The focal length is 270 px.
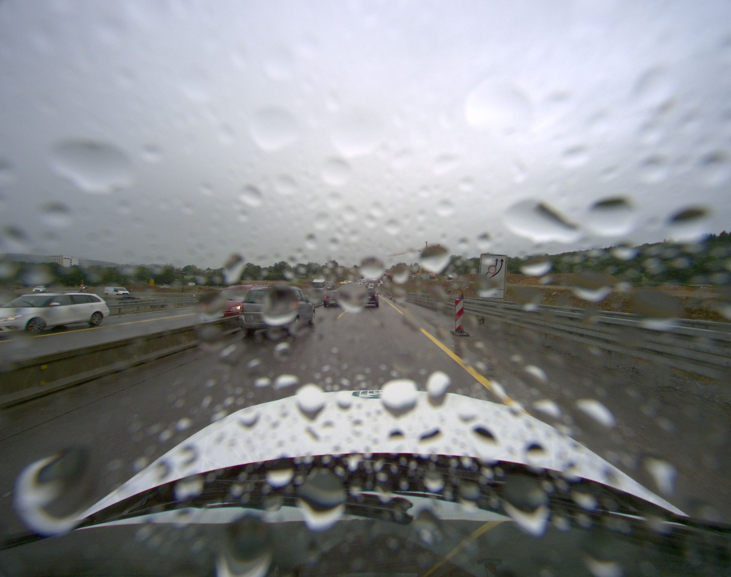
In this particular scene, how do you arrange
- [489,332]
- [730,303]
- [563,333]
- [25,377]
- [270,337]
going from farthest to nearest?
[730,303] → [489,332] → [270,337] → [563,333] → [25,377]

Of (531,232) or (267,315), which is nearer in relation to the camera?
(267,315)

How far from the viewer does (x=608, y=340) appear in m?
5.27

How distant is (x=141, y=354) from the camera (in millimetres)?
5594

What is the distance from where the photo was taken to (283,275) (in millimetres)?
8109

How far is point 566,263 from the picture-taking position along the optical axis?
37.5ft

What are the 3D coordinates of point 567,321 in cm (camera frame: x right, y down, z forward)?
(458, 79, 638)

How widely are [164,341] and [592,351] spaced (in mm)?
10114

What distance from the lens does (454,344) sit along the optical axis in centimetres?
909

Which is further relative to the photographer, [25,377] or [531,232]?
[531,232]

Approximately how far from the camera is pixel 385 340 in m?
7.88

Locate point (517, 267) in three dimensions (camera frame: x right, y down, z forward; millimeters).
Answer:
(6511, -839, 12097)

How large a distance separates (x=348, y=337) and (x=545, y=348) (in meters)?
5.34

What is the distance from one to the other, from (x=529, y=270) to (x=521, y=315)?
4.48 metres

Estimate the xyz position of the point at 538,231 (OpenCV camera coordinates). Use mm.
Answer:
(7151, -2323, 11647)

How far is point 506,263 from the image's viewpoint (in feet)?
40.7

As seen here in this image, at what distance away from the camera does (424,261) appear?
937cm

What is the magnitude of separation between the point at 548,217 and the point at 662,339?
8562 mm

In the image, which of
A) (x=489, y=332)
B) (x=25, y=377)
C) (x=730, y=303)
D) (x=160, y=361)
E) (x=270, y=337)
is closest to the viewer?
(x=25, y=377)

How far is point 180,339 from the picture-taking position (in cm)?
682

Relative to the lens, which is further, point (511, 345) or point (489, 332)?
point (489, 332)

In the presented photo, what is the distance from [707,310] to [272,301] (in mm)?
15763

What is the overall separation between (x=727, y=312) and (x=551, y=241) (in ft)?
20.0
